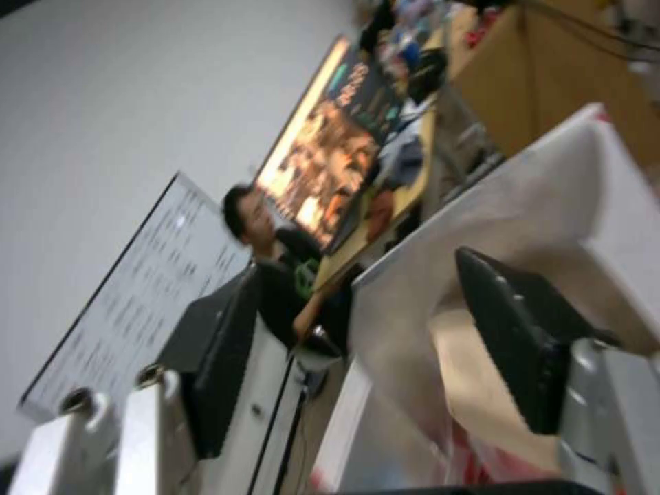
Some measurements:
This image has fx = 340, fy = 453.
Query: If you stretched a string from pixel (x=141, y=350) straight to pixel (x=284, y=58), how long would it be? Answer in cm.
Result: ~232 cm
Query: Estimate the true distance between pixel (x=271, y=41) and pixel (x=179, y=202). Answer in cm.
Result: ~155 cm
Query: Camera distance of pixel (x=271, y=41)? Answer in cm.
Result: ~321 cm
